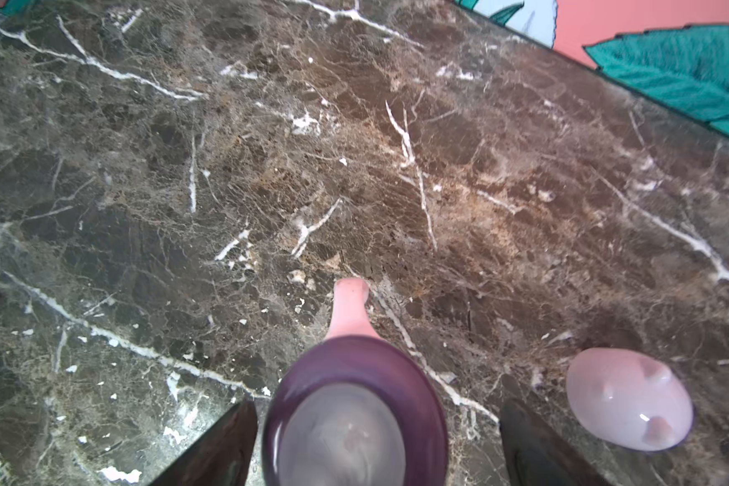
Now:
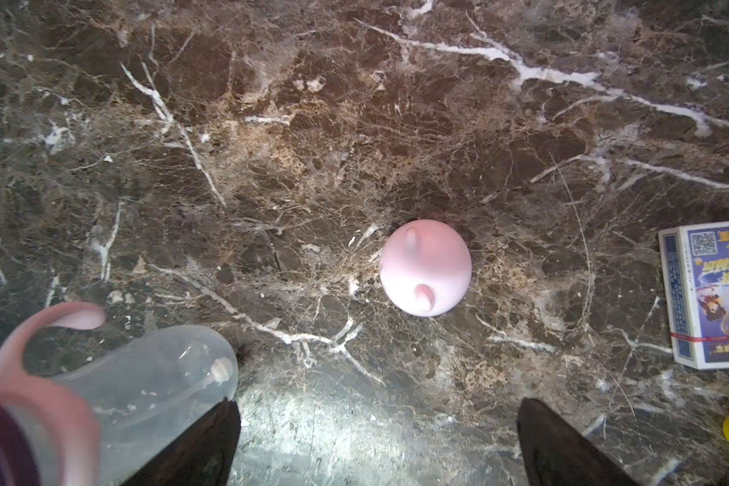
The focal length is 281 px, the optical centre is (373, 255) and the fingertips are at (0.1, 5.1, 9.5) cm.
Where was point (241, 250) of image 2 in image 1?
[437, 293]
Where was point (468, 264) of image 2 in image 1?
[689, 417]
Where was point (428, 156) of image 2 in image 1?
[630, 297]
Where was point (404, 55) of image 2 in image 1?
[625, 211]
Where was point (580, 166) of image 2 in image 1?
out of view
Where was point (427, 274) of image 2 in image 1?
[666, 411]
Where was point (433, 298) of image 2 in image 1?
[662, 434]
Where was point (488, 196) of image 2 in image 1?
[678, 356]
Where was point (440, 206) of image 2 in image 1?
[633, 345]
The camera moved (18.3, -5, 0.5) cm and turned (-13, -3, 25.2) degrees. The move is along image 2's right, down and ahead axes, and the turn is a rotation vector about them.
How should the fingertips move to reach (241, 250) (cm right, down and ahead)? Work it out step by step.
Same point in image 1: (437, 293)
Lens distortion: small
Corrected for the turn = (437, 293) rotated by (13, 3, -25.2) degrees = (449, 196)
Parallax in x = 449 - 241 = 208 px
Pixels from centre = 449 - 373 = 76 px
Depth = (focal length · move right - pixels from centre · move ahead) / parallax = (281 · 18.3 - 76 · 0.5) / 208 = (5142.3 - 38) / 208 = 5104.3 / 208 = 24.5 cm
Right of the camera = (x - centre x) · depth / focal length = (241 - 373) · 24.5 / 281 = -11.5 cm
Down from the camera = (y - centre y) · depth / focal length = (250 - 255) · 24.5 / 281 = -0.4 cm
Offset = (right, down, depth) - fingertips = (-11.5, -0.4, 24.5) - (0.1, 5.1, 9.5) = (-11.6, -5.5, 15.0) cm
Would closing now pinch that exact spot? no
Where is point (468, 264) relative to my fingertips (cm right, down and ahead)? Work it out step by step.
Same point in image 1: (689, 417)
Lens distortion: small
Corrected for the turn = (689, 417) rotated by (13, 3, -25.2) degrees = (735, 201)
Parallax in x = 735 - 468 = 267 px
Pixels from centre = 735 - 373 = 362 px
Depth = (focal length · move right - pixels from centre · move ahead) / parallax = (281 · 18.3 - 362 · 0.5) / 267 = (5142.3 - 181) / 267 = 4961.3 / 267 = 18.6 cm
Right of the camera = (x - centre x) · depth / focal length = (468 - 373) · 18.6 / 281 = 6.3 cm
Down from the camera = (y - centre y) · depth / focal length = (264 - 255) · 18.6 / 281 = 0.6 cm
Offset = (right, down, depth) - fingertips = (6.3, 0.6, 18.6) - (0.1, 5.1, 9.5) = (6.2, -4.5, 9.1) cm
Would closing now pinch that exact spot? no
